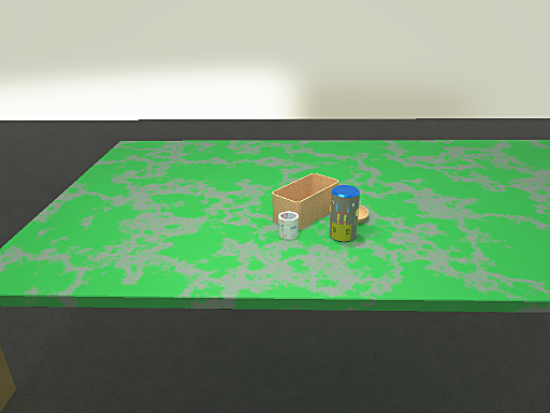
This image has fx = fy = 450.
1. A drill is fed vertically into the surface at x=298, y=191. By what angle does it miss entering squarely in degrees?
90°
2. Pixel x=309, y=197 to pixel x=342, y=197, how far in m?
0.119 meters
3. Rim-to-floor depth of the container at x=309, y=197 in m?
0.075 meters
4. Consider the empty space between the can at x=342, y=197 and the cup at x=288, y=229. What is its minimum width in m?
0.075 meters
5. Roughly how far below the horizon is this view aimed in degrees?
26°
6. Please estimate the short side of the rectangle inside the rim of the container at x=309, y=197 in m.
0.087 meters
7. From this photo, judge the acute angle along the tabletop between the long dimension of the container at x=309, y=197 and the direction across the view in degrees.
48°
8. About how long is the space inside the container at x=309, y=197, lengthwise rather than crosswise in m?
0.177 meters
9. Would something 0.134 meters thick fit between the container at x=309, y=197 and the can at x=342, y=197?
nope
